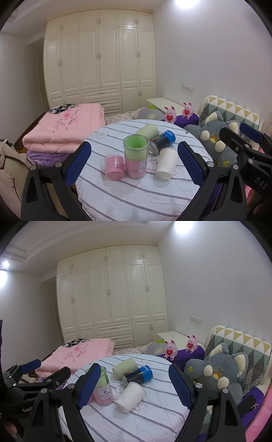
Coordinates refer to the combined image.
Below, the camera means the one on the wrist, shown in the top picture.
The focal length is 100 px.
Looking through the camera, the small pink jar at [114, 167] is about 262 millimetres away.
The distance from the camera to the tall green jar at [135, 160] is 244 millimetres.
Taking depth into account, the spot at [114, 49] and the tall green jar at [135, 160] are 1997 millimetres apart.
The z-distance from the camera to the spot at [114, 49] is 1712 millimetres.
